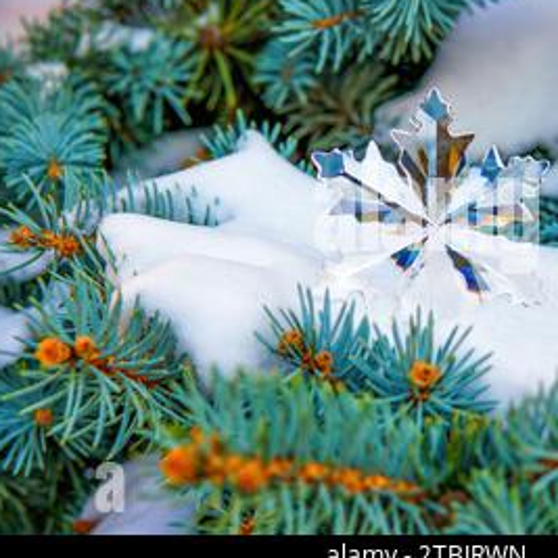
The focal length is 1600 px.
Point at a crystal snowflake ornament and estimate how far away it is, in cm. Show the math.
Position in the image: (433, 212)
Edge pixels: (320, 178), (538, 228)
Size in pixels = √((538 - 320)² + (228 - 178)²) = 224 px
True size ≈ 6.7 cm
Distance from the camera = focal length × true size / size in pixels = 1600 × 6.7 / 224 = 47.9 cm
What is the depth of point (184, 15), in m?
0.611
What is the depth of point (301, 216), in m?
0.521
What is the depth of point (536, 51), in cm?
60.2
